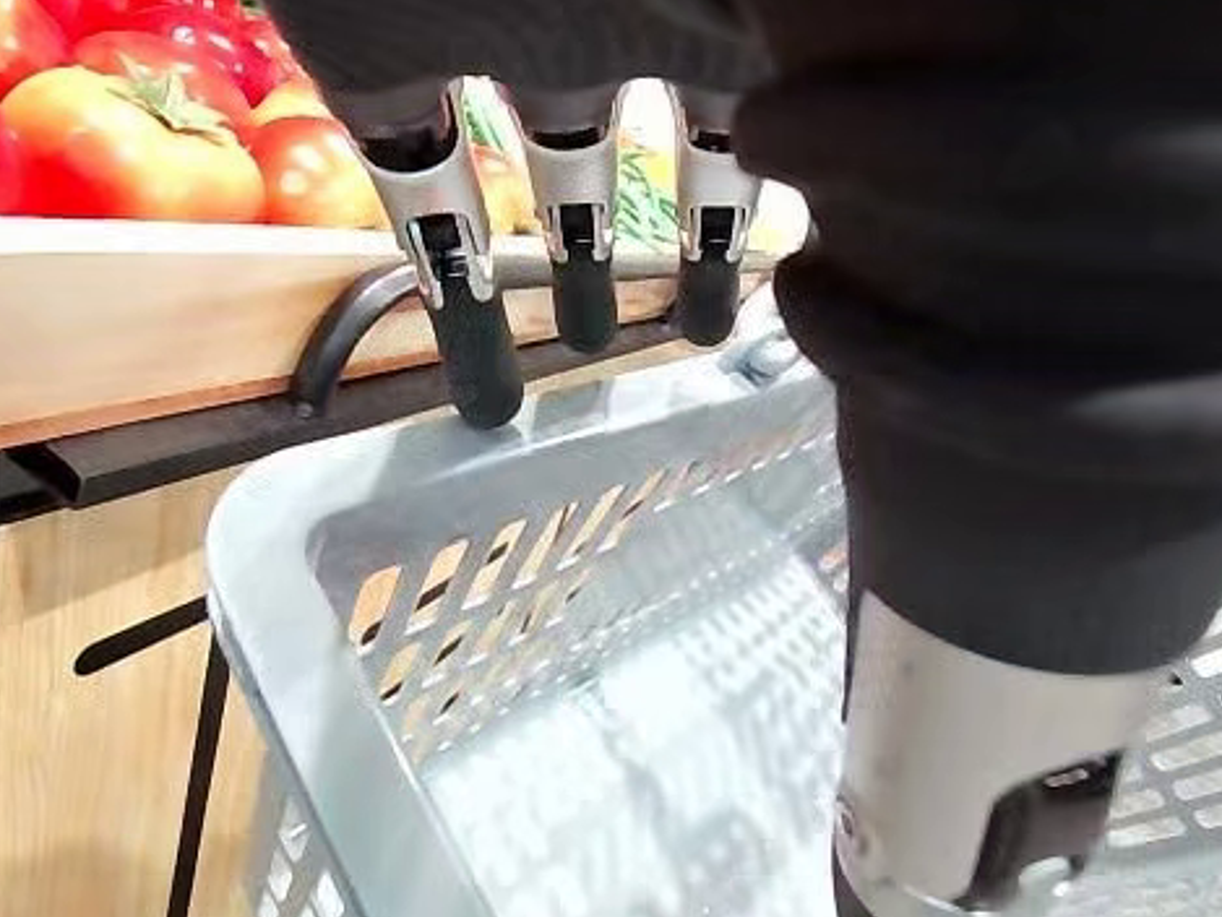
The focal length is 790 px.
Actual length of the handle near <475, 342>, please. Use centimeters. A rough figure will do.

3 cm

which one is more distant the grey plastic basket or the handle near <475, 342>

The grey plastic basket

